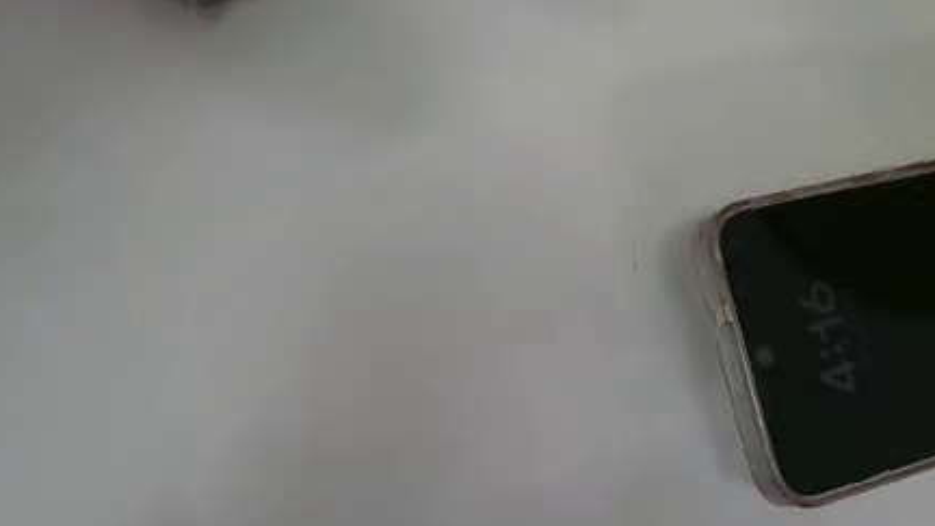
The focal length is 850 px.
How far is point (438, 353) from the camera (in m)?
0.231
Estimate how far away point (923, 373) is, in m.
0.224
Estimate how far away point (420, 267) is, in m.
0.233
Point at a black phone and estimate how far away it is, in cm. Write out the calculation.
Position in the image: (840, 336)
Edge pixels: (822, 187), (884, 481)
Span in pixels = √((884 − 822)² + (481 − 187)²) = 300 px
True span ≈ 7.8 cm
Distance from the camera = focal length × true span / span in pixels = 850 × 7.8 / 300 = 22.1 cm
